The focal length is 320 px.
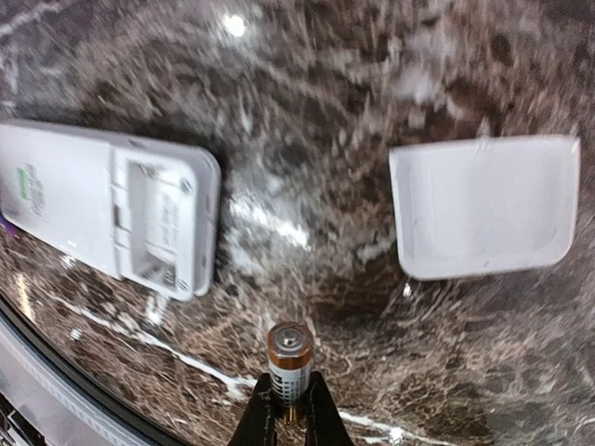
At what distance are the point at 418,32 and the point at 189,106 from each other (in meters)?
0.074

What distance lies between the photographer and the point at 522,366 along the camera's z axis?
0.096 m

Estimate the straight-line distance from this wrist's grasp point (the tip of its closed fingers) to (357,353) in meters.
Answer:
0.033

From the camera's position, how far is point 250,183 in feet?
0.331

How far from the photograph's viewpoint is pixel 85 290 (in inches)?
5.93

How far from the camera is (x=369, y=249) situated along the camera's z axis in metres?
0.098

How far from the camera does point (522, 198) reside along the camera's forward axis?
7.6 centimetres

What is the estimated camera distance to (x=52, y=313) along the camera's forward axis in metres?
0.178

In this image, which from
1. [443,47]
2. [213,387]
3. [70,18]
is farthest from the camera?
[213,387]

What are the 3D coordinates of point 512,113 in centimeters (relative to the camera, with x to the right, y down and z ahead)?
(6.3, -3.1, 7.1)

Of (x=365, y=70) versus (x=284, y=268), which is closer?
(x=365, y=70)

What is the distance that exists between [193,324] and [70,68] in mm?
127

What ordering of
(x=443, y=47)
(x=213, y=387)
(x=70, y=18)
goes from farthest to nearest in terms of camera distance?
(x=213, y=387) → (x=70, y=18) → (x=443, y=47)

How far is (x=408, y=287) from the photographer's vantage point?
0.323ft

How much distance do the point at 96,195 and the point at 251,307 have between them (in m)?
0.072

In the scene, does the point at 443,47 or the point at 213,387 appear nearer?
the point at 443,47

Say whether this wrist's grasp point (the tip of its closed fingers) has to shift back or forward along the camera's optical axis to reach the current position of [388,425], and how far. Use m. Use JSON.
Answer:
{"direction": "forward", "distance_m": 0.031}

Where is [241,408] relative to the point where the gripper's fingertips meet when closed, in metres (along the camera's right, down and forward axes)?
(-0.025, 0.045, 0.054)

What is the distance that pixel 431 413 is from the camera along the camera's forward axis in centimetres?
11.6

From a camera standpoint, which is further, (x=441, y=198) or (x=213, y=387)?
(x=213, y=387)

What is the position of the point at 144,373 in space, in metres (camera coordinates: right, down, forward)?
(-0.086, 0.089, 0.163)

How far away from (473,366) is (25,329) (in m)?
0.336

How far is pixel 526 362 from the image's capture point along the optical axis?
3.75 inches

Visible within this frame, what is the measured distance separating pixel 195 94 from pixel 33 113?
0.104 meters

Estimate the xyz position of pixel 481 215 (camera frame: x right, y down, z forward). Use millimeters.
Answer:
(56, -3, 82)

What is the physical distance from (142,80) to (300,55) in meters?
0.058

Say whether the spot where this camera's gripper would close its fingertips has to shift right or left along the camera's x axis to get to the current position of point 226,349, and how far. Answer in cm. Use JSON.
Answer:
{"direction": "left", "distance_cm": 2.8}
